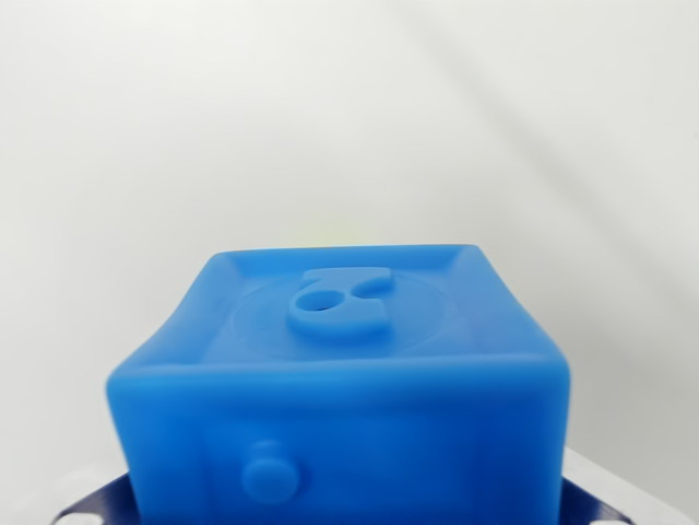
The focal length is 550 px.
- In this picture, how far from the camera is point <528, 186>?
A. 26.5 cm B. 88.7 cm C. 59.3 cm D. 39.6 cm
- A
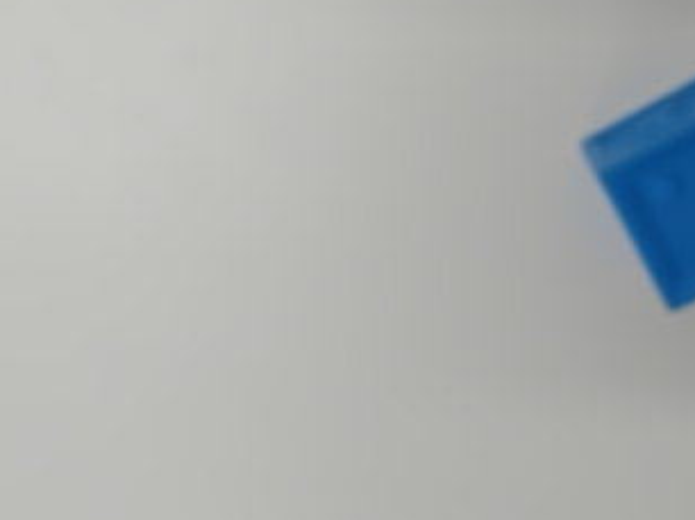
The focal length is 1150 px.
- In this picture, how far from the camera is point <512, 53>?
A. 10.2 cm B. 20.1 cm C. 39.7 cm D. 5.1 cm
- C
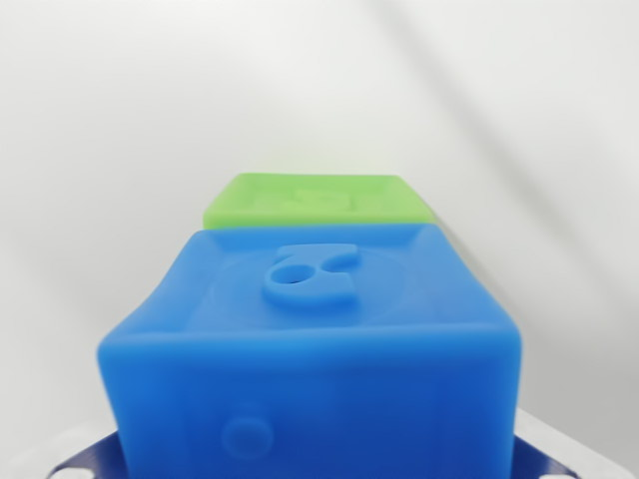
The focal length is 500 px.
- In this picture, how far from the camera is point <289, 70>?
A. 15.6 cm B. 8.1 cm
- A
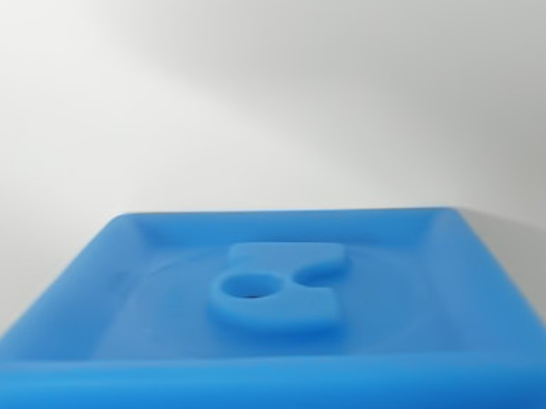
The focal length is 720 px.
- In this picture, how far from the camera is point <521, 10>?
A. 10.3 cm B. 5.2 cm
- A
